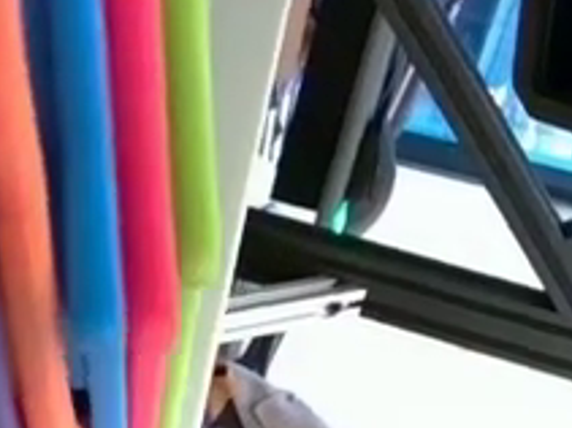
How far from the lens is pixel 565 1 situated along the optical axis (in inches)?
6.60

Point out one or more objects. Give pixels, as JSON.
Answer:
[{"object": "cup rims", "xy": [14, 266]}]

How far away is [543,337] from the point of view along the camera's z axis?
1.685ft

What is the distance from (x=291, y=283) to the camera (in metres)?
0.53

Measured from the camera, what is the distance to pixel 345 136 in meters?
0.54
